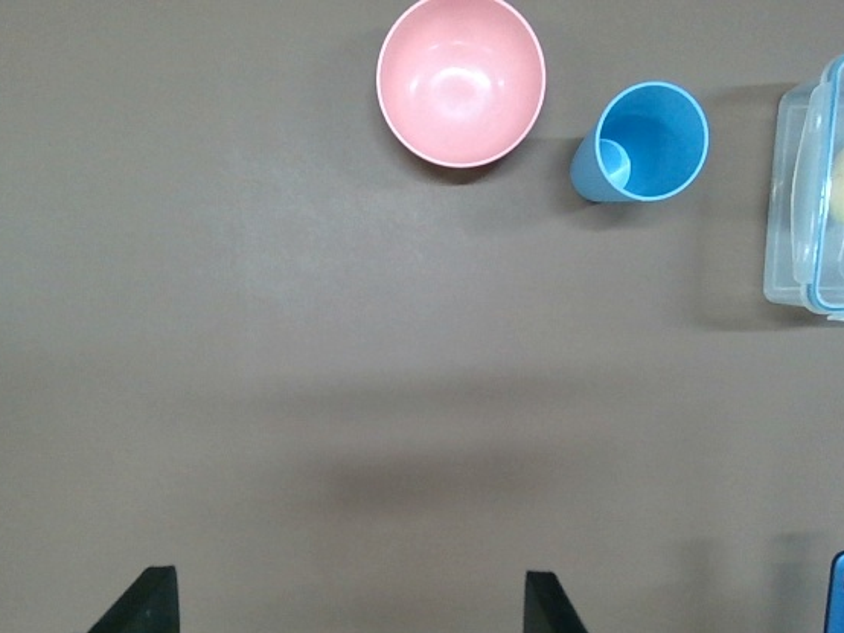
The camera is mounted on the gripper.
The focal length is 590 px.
Does the blue cup located at (646, 145) have a width above 5cm? Yes or no? Yes.
To put the blue cup located at (646, 145) where the pink bowl located at (460, 61) is, should it go right or left in the photo? left
